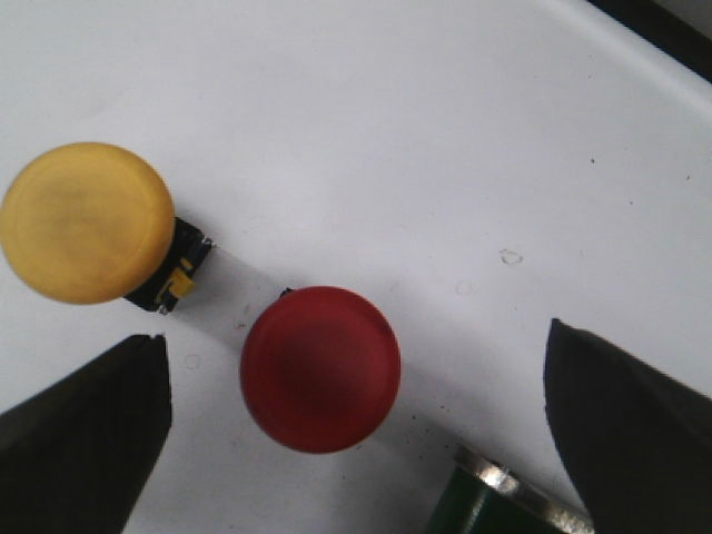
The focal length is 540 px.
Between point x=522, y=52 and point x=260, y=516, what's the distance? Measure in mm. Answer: 209 mm
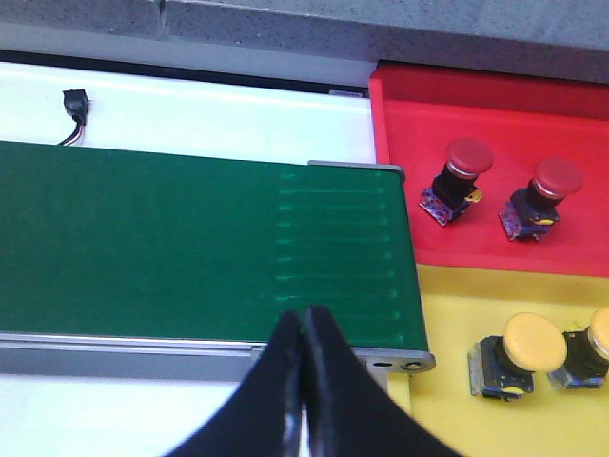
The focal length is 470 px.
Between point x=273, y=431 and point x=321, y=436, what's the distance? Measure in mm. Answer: 8 mm
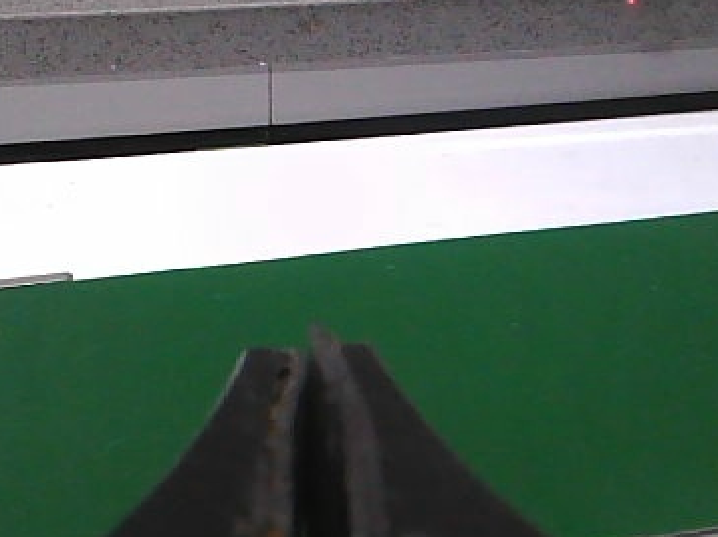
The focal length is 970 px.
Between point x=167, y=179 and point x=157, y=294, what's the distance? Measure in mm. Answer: 185 mm
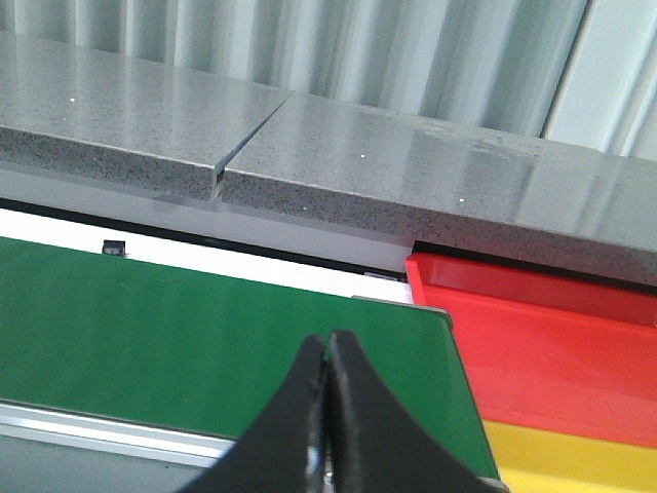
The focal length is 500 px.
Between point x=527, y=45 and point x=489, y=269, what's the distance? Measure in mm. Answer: 660 mm
